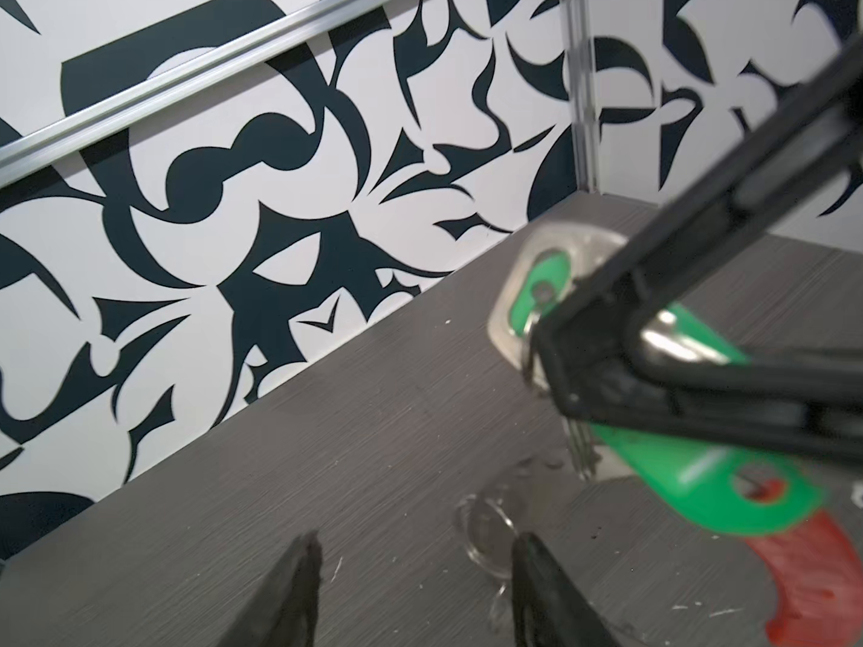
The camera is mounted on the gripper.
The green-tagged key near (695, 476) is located 6 cm from the end effector's fingertips.
